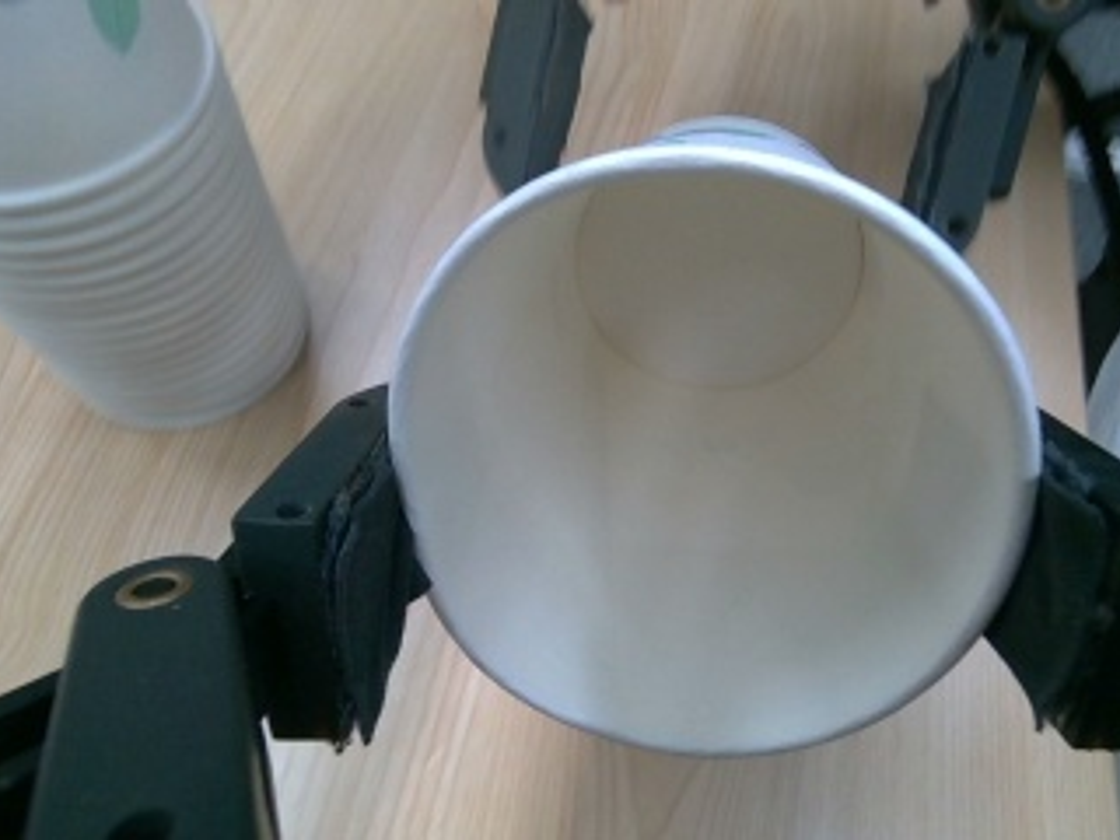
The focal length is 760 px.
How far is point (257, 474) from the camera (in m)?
0.22
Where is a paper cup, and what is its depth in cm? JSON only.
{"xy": [719, 456], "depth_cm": 14.0}
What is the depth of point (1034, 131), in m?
0.33
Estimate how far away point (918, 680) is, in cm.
8.3
